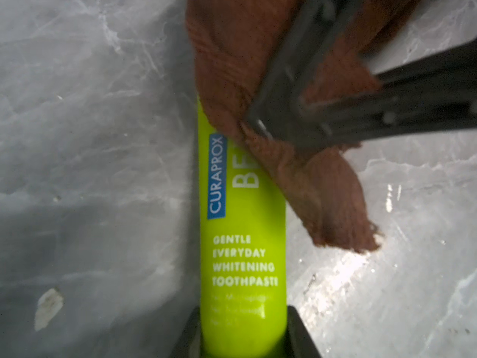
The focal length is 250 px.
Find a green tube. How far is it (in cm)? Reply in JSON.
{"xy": [241, 199], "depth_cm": 8.7}
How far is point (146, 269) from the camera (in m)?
0.101
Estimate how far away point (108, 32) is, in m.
0.121
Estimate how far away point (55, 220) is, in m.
0.101
